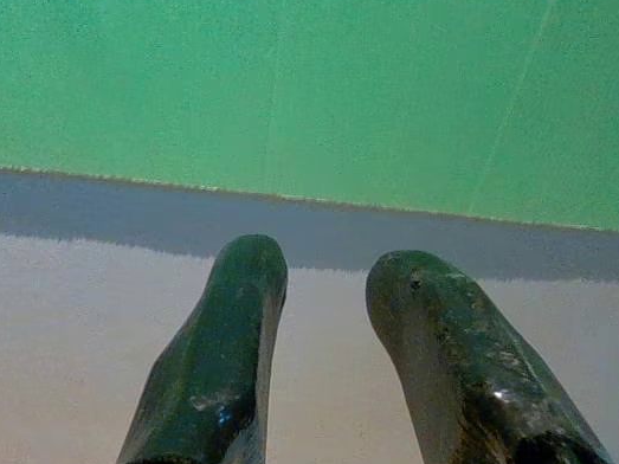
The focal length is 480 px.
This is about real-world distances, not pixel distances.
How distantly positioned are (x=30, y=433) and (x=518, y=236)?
453 millimetres

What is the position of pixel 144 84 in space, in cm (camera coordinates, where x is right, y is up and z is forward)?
(-8.0, 7.2, 23.4)

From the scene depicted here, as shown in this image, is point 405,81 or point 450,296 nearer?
point 450,296

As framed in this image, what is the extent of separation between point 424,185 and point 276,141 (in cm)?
8.5

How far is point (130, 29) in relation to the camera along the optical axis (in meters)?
0.220

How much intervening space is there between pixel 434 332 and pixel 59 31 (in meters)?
0.227

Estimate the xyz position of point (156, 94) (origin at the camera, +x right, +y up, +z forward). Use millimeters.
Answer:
(-75, 68, 237)

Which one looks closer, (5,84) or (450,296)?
(450,296)

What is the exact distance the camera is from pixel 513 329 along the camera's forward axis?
0.225 feet

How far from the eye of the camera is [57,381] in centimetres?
38.9

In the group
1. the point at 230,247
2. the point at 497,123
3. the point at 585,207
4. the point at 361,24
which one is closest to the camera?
the point at 230,247

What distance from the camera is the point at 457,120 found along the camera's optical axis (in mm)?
250

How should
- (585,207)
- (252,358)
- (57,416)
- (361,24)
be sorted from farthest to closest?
(57,416) > (585,207) > (361,24) > (252,358)

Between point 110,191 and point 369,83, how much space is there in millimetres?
159

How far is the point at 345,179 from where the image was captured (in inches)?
10.49

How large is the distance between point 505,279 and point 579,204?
0.069 meters

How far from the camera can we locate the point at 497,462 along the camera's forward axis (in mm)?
59

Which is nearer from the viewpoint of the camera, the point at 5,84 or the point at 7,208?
the point at 5,84

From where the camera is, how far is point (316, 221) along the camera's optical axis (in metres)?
0.291

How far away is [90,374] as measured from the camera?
15.06 inches

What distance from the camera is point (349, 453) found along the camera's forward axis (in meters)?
0.445

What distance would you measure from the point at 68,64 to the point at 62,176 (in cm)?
6.8

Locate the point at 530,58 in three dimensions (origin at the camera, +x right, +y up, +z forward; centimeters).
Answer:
(10.5, 8.2, 23.4)
